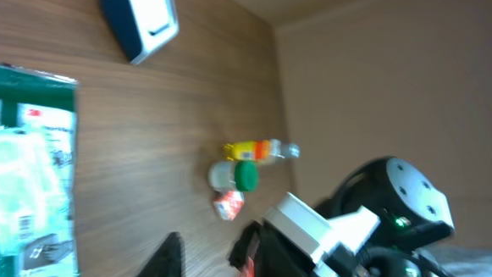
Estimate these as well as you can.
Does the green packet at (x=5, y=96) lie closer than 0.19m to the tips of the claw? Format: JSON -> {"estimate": false}
